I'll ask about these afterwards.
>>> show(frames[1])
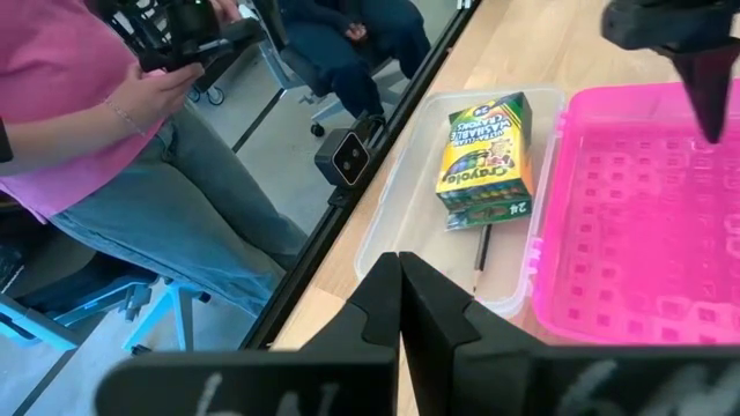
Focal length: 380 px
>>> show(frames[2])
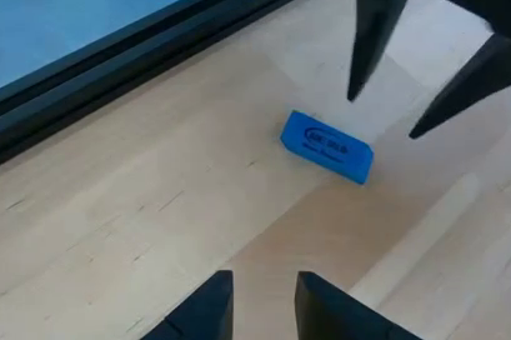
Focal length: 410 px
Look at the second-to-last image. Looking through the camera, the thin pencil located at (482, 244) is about 302 mm away.
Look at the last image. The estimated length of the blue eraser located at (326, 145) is 49 mm.
